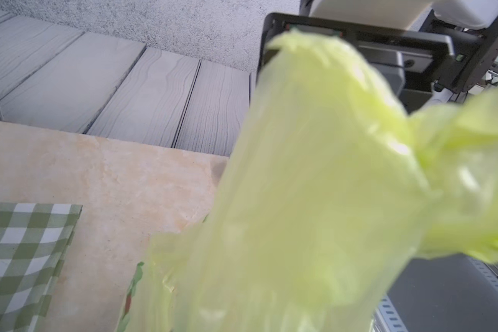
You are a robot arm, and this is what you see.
What's the distance between the gripper's fingertips and the green checked cloth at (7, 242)? Roughly is fine. Say it as you would aloud. four hundred fourteen millimetres
